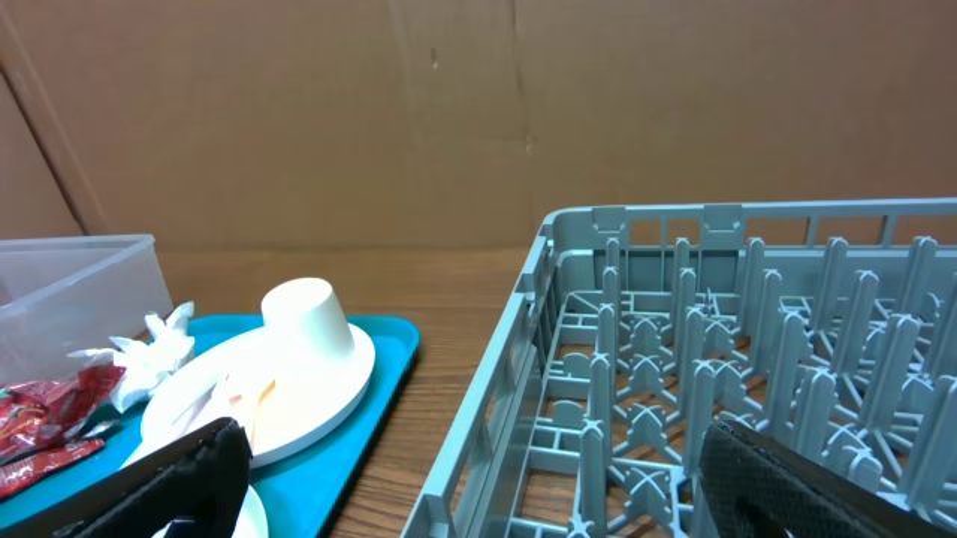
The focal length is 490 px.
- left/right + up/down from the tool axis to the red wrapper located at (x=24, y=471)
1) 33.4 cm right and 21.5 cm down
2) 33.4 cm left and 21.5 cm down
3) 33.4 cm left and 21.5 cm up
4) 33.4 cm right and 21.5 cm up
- 2
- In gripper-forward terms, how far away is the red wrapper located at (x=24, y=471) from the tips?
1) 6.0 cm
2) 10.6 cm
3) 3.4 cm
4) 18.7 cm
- 4
